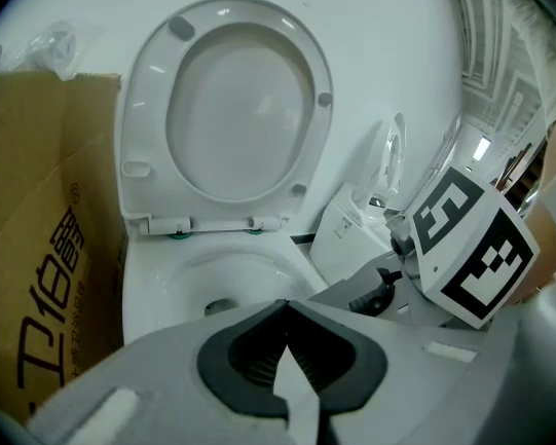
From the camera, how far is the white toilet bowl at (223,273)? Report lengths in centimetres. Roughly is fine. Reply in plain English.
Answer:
The depth of the white toilet bowl at (223,273) is 36cm.
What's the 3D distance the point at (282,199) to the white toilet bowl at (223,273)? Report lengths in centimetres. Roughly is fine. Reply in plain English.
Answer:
The segment joining the point at (282,199) and the white toilet bowl at (223,273) has a length of 23cm.
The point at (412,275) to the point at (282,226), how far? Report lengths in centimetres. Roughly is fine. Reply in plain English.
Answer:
In the real scene, the point at (412,275) and the point at (282,226) are separated by 31cm, point to point.
